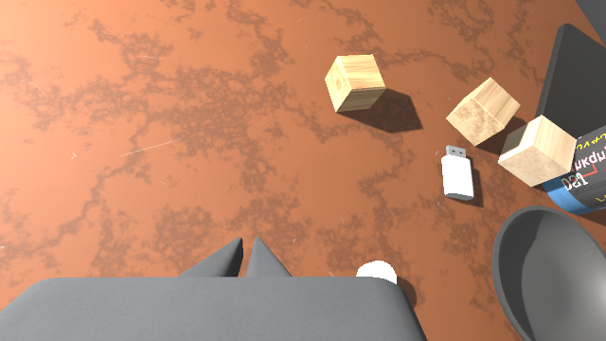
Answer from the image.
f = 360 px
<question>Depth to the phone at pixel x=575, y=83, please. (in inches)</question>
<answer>12.8</answer>
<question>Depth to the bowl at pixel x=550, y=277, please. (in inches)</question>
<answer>9.5</answer>
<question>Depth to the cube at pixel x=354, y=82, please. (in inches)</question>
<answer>8.9</answer>
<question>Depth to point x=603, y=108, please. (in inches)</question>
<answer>12.7</answer>
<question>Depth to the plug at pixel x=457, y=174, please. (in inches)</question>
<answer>9.7</answer>
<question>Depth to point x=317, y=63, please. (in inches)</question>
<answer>10.2</answer>
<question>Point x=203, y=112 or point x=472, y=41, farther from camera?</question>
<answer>point x=472, y=41</answer>
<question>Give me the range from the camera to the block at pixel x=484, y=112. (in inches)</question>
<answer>9.7</answer>
